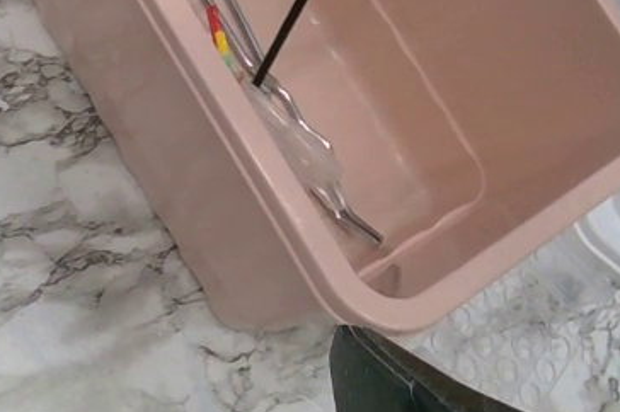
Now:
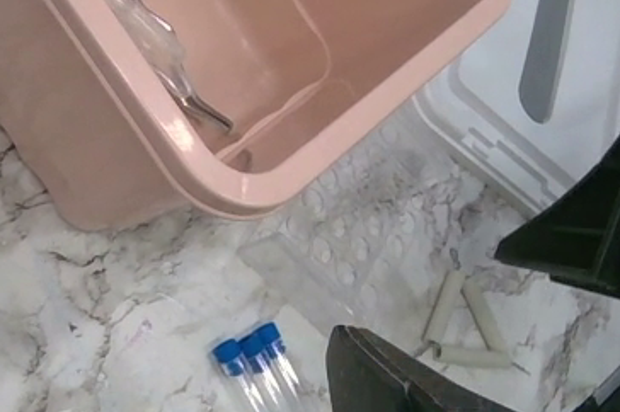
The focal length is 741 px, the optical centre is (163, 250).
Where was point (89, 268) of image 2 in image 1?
[235, 364]
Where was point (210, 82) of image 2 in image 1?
[364, 198]
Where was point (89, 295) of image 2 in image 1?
[233, 390]
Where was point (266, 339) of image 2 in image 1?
out of view
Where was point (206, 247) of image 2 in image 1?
hidden
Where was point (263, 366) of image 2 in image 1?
out of view
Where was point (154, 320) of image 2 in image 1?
out of view
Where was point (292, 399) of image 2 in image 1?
out of view
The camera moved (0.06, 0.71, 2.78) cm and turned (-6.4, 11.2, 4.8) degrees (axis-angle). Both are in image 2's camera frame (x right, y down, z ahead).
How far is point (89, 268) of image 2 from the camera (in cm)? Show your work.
Match in image 1: (235, 364)
Lens distortion: small
With the camera's turn undone = (235, 364) rotated by (6.4, -11.2, -4.8) degrees = (95, 280)
Disparity in y = 280 - 268 = 12 px
Pixels from centre = 280 - 250 = 30 px
Depth = (focal length · move down - pixels from centre · move ahead) / disparity = (741 · 0.71 - 30 · 2.78) / 12 = (526.11 - 83.4) / 12 = 442.71 / 12 = 36.9 cm
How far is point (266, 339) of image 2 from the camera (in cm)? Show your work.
Match in image 1: out of view, so can't triangulate
Estimated depth ≈ 39.1 cm
